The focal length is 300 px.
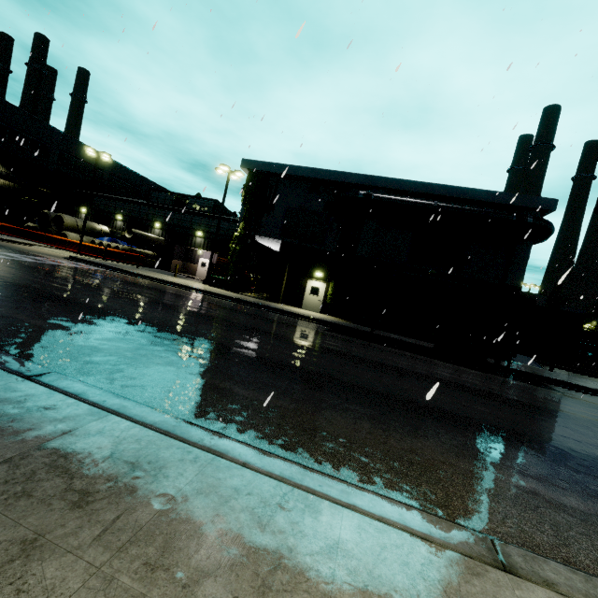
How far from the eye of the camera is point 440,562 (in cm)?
222

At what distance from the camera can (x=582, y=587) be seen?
2.26m

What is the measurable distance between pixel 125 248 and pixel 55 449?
3535 centimetres

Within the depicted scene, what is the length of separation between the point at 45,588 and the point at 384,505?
2.38 meters

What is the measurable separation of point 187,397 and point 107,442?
184 cm

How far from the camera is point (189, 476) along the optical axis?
2.52 m

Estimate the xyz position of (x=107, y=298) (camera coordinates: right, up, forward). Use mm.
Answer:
(-7010, 17, 10969)

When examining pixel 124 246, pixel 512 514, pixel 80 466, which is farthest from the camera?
pixel 124 246

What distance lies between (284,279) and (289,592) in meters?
22.2

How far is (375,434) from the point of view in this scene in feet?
15.5

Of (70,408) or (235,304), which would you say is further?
(235,304)

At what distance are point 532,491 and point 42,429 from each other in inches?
231

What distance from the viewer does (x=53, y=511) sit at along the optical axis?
6.31 ft

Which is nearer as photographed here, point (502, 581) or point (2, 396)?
point (502, 581)

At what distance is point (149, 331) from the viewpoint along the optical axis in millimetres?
7809

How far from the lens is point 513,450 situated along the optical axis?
5383 mm

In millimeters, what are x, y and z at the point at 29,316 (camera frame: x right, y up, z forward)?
(-6071, -389, 6734)

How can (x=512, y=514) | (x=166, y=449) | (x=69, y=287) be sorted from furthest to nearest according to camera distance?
1. (x=69, y=287)
2. (x=512, y=514)
3. (x=166, y=449)

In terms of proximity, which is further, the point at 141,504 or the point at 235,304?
the point at 235,304

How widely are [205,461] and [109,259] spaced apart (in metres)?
33.0

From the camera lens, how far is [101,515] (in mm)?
1973

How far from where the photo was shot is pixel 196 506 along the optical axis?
222cm

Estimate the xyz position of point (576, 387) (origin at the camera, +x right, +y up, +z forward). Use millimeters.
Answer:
(14123, -4501, 15242)
